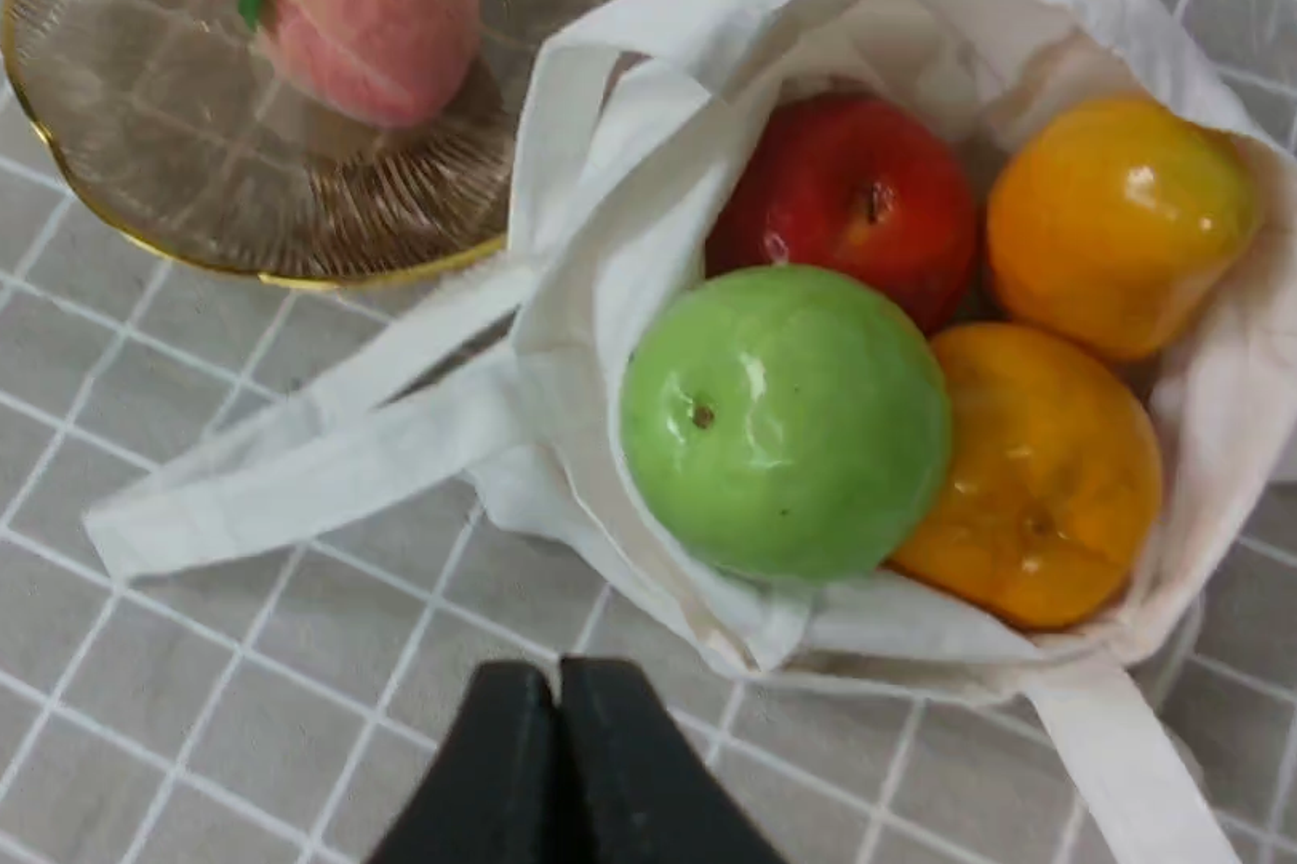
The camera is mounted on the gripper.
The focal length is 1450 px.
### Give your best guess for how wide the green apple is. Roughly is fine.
79 millimetres

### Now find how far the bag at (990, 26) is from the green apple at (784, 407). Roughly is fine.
125 millimetres

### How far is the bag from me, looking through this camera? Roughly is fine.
380 millimetres

